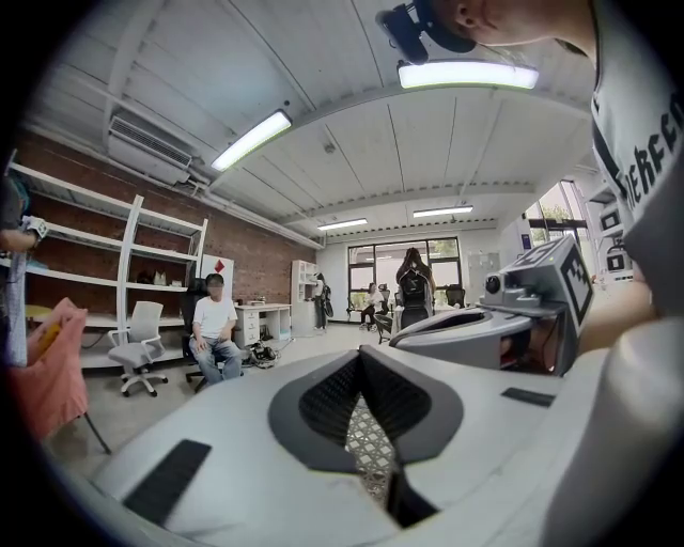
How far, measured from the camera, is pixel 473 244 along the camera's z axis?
11.978 ft

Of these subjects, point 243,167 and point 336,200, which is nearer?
point 243,167

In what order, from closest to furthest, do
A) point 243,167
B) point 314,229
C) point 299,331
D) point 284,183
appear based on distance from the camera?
point 243,167
point 284,183
point 299,331
point 314,229

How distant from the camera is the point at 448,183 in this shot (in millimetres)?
2193

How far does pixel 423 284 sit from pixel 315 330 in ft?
9.723

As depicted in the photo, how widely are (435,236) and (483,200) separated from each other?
164.3 cm

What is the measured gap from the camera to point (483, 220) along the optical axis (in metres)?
3.421

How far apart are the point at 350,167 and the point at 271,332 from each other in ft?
10.277

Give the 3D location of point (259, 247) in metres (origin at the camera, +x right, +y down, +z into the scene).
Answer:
(-1.957, -0.504, 3.035)

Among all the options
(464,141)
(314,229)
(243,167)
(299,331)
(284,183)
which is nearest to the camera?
(464,141)

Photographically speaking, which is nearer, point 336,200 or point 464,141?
point 464,141

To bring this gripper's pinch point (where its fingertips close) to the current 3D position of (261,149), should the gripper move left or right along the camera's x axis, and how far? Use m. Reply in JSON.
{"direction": "left", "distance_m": 0.990}

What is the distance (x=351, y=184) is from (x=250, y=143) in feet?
5.108

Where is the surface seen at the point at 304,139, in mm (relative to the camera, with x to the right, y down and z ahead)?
(-555, -1477, 1459)

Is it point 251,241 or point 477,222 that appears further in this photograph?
point 477,222

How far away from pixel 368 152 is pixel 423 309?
1.892 metres

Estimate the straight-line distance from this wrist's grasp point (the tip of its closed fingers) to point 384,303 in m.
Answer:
3.828

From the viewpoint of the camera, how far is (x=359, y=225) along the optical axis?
408.9 cm

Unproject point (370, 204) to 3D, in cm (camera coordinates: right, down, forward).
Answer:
(29.0, -118.7, 271.7)

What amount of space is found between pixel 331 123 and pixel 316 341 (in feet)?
10.669

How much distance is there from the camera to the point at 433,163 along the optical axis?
1819 millimetres

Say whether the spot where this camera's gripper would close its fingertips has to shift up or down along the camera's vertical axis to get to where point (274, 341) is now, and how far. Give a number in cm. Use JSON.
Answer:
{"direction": "down", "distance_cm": 121.9}

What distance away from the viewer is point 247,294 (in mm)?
2701

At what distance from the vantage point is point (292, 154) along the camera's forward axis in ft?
5.457

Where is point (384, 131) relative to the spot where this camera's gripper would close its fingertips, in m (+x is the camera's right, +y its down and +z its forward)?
(0.315, -1.553, 1.284)

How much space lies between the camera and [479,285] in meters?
3.139

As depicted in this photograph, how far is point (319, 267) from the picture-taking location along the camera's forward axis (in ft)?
15.768
